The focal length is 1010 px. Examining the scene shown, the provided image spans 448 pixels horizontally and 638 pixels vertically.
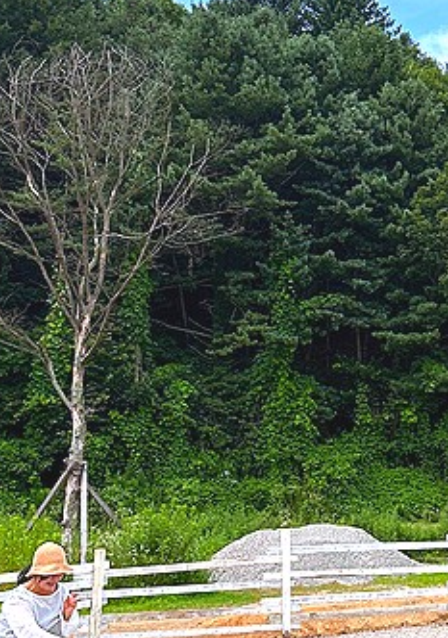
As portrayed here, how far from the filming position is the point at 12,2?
26.4 meters

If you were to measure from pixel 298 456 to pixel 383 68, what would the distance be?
1184 cm

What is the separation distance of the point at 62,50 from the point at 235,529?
11.9 metres

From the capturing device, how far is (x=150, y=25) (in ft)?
102

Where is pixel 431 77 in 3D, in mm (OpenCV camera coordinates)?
(7244, -8455, 34331)

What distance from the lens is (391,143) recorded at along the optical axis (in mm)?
26727

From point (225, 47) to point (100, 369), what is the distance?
8939 millimetres

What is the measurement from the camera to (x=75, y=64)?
1933 cm

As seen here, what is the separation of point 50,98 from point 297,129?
8282mm

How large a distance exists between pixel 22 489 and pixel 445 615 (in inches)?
529

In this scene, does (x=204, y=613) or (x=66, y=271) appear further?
(x=66, y=271)

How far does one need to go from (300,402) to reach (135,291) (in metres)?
4.93

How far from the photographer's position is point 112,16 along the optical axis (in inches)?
1182

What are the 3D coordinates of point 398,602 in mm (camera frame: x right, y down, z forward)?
(2382, 3819, 13856)

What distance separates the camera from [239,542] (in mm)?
17544

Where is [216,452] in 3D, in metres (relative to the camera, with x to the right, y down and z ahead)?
(-0.15, 3.24, 25.37)

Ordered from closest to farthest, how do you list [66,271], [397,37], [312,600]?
[312,600], [66,271], [397,37]

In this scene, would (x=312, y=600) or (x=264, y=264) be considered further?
(x=264, y=264)

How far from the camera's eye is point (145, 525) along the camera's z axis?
1503 centimetres

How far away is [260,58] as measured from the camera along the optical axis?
87.7 feet

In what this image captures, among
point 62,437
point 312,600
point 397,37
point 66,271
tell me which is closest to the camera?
point 312,600

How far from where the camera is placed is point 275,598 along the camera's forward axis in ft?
43.8
